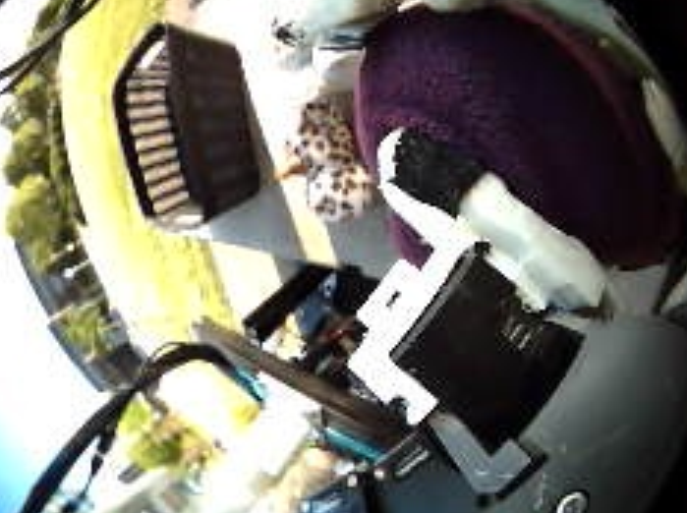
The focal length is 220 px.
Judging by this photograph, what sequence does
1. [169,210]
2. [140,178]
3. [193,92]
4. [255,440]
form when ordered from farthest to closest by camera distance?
[169,210], [140,178], [255,440], [193,92]

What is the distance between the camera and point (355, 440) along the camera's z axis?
30.2cm

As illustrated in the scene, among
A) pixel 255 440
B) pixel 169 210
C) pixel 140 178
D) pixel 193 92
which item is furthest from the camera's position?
pixel 169 210

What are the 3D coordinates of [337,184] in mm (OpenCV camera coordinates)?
(-6, -88, 269)

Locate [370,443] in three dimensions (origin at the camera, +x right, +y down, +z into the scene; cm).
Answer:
(5.4, 29.1, 28.4)

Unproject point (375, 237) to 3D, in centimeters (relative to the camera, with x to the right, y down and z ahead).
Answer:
(5.2, -3.1, 35.8)

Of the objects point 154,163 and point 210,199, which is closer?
point 210,199

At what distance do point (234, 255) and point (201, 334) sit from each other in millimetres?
1134

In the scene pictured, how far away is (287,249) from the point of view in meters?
0.46

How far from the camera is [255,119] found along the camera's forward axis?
337 millimetres

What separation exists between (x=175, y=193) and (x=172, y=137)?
148 millimetres

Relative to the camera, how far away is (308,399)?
1.003ft

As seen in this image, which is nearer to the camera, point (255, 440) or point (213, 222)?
point (255, 440)

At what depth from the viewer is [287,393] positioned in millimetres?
326

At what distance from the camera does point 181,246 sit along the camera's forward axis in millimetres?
1770

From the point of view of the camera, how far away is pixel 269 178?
0.38 meters

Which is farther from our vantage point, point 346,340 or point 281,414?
point 346,340

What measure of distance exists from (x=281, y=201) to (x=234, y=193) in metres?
0.09

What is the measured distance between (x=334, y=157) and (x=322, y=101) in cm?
6.7

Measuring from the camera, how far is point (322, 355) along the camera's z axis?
53.9 cm

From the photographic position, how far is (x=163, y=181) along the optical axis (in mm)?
433

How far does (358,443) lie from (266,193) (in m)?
0.48

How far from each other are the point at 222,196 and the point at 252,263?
1.18m
